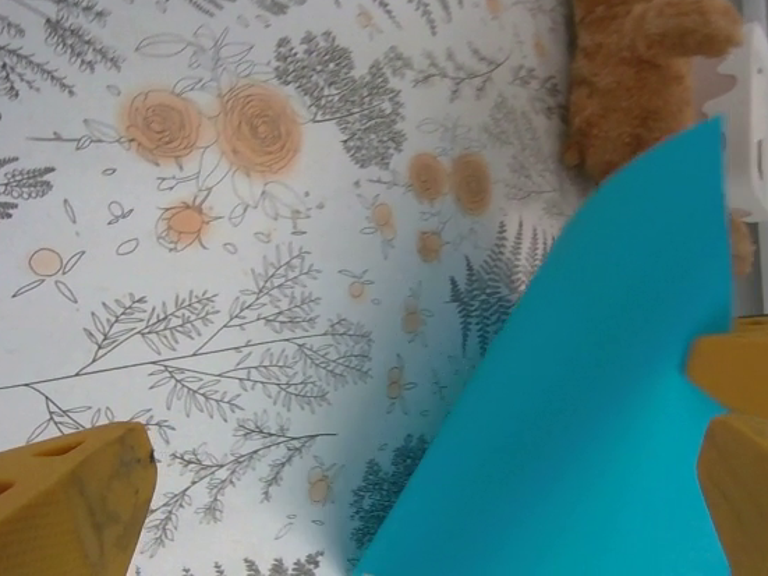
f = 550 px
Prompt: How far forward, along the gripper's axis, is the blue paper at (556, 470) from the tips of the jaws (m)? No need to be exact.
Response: 0.07 m

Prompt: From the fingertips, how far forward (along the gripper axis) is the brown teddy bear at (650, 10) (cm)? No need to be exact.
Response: 31 cm

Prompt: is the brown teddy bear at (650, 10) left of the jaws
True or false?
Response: false

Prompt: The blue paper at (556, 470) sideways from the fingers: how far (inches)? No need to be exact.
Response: right: 2 in

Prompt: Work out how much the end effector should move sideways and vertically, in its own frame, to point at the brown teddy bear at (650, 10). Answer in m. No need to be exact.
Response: right: 0.15 m, up: 0.06 m

